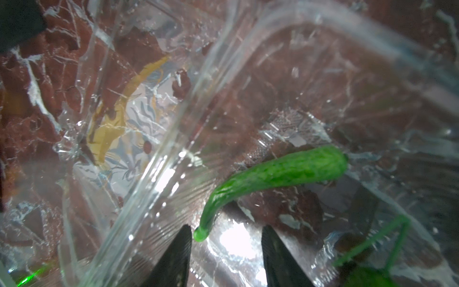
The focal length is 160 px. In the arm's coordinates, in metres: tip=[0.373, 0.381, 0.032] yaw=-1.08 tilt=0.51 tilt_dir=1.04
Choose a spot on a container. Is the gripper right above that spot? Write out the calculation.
Container: pixel (308, 79)
Where the gripper would land: (233, 217)
Error right in the image ≈ 0.045 m
Error up in the image ≈ 0.084 m
Image right, in the arm's axes = (cos(yaw), sin(yaw)) = (cos(-1.08), sin(-1.08)) = (0.471, -0.882)
Image up, in the arm's axes = (-sin(yaw), cos(yaw)) = (0.882, 0.471)
Move = error right × image right + error up × image up = 0.045 × (0.471, -0.882) + 0.084 × (0.882, 0.471) = (0.095, 0.000) m
Target = tip + move = (0.373, 0.381) + (0.095, 0.000) = (0.468, 0.381) m
Distance to move = √(0.095² + 0.000²) = 0.095 m
Lined up (within 0.02 m)? 0.095 ≥ 0.02, so no
